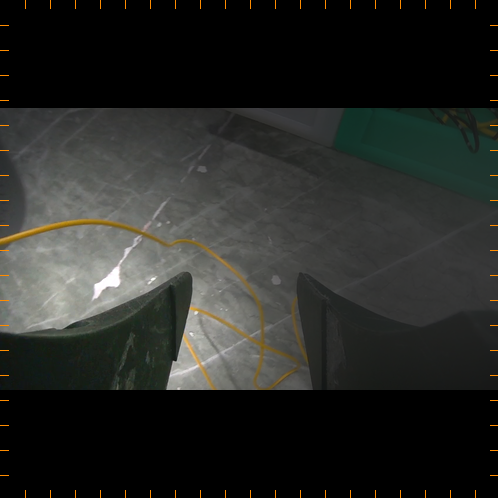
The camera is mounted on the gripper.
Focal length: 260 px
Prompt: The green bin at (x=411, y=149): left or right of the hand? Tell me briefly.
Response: Confirmed: right.

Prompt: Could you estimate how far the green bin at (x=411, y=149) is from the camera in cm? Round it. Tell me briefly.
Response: About 14 cm.

